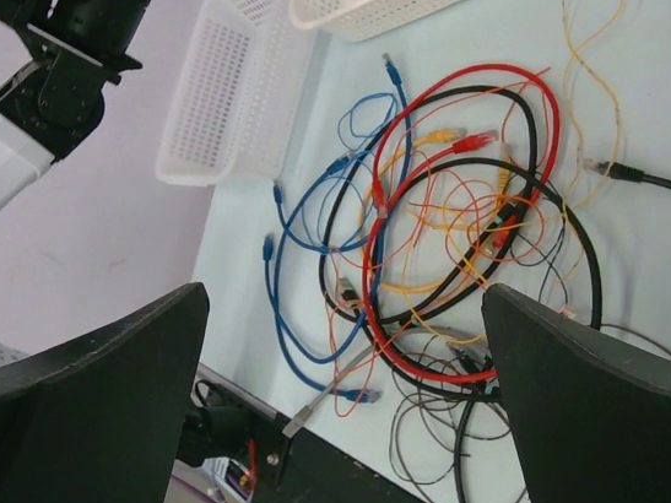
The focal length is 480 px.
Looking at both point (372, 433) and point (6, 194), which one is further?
point (372, 433)

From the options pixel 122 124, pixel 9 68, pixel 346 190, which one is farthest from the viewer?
pixel 122 124

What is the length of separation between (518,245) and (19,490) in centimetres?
40.7

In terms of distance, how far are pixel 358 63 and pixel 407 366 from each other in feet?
1.35

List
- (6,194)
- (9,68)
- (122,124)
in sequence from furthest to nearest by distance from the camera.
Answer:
(122,124), (9,68), (6,194)

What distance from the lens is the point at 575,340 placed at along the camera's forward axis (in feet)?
0.31

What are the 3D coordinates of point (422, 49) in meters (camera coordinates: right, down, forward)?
(0.103, -0.239, 0.556)

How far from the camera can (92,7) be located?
1.170ft

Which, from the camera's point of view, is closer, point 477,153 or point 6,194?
point 6,194

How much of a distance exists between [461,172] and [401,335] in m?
0.18

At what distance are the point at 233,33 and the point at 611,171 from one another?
0.70m

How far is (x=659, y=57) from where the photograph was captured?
1.196ft

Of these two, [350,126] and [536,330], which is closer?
[536,330]

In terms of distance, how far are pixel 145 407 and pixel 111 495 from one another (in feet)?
0.06

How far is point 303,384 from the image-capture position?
1.927 feet

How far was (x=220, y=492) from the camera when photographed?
66.4cm

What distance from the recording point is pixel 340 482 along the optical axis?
0.51m

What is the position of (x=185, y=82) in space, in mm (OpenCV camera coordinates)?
(-253, -286, 808)

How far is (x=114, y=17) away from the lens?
36.6 centimetres

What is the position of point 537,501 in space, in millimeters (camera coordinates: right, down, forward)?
(46, 57, 108)

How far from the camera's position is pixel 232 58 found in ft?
2.79

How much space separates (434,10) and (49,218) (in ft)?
2.08

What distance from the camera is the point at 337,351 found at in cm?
53.6
